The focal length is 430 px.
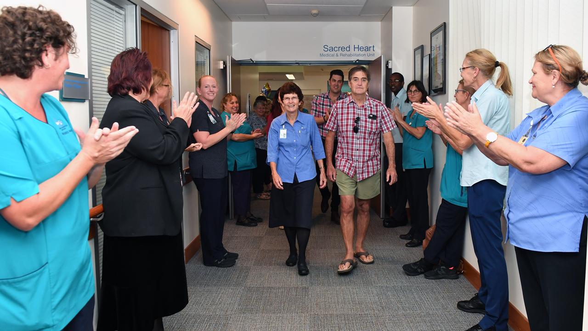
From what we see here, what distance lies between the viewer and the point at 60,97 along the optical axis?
2258 mm

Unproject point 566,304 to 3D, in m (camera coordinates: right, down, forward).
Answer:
(1.13, 0.58, 1.79)

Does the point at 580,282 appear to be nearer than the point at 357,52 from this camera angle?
Yes

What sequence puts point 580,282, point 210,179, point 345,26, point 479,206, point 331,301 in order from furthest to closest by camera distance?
1. point 345,26
2. point 210,179
3. point 331,301
4. point 479,206
5. point 580,282

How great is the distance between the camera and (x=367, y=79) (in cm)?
394

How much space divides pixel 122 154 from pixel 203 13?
141 inches

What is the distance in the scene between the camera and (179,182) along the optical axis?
2404 mm

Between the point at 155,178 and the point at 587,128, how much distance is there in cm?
195

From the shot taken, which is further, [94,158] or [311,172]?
[311,172]

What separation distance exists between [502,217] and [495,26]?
1.35 m

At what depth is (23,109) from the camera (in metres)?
1.22

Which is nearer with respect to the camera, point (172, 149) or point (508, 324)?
point (172, 149)

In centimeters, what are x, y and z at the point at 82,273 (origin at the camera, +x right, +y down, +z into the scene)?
(-69, 35, 141)

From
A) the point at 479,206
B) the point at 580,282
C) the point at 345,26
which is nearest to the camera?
the point at 580,282

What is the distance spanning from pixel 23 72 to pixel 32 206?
1.22 ft

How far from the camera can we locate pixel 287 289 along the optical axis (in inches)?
141

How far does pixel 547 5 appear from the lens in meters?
2.37

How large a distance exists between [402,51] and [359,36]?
1.19 meters

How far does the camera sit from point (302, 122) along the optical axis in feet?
12.9

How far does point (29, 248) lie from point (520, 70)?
2749 mm

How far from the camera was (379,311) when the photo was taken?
3.15 meters

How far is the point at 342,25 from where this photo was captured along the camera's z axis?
7.18m

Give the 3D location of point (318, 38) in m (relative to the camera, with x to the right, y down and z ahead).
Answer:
(0.40, -2.11, 7.23)
